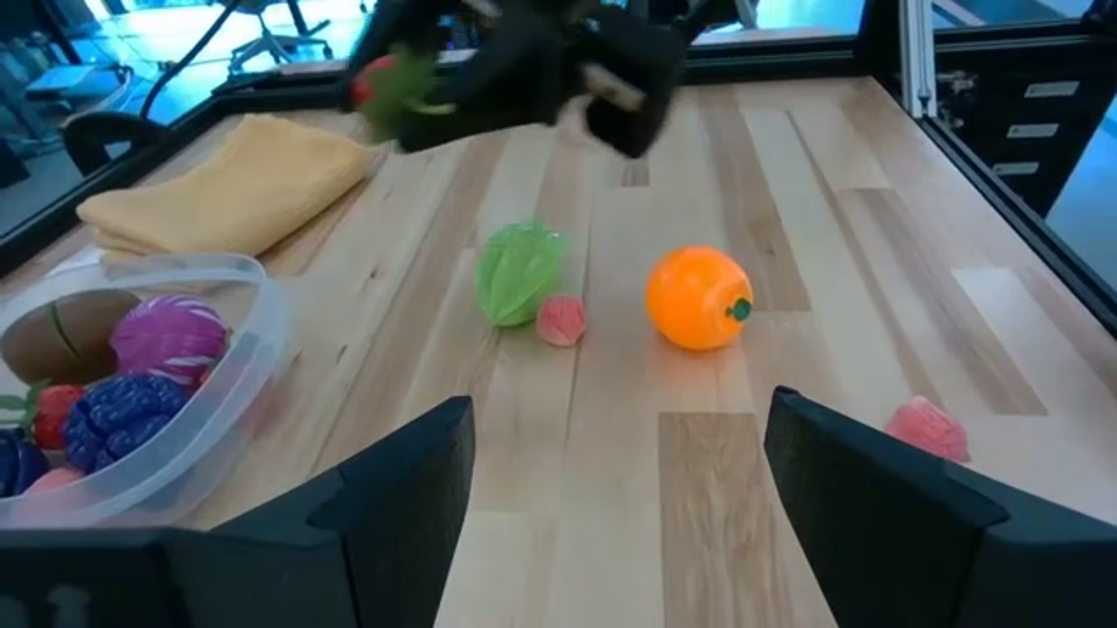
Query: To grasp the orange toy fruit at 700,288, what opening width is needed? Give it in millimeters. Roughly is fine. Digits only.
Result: 54
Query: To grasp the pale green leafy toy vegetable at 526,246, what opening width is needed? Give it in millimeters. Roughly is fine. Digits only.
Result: 49
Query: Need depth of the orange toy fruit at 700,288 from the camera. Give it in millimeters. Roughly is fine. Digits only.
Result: 287
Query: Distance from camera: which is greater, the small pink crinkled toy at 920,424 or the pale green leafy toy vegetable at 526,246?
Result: pale green leafy toy vegetable
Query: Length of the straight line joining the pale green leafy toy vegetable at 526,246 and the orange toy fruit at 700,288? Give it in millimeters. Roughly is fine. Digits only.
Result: 109
